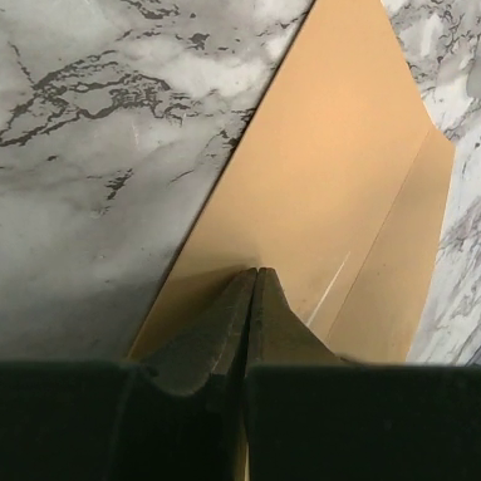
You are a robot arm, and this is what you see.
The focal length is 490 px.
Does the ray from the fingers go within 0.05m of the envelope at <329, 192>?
Yes.
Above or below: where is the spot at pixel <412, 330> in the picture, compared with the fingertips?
Below.
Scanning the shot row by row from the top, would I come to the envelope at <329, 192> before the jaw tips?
Yes.
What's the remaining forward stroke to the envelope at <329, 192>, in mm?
Roughly 36mm.
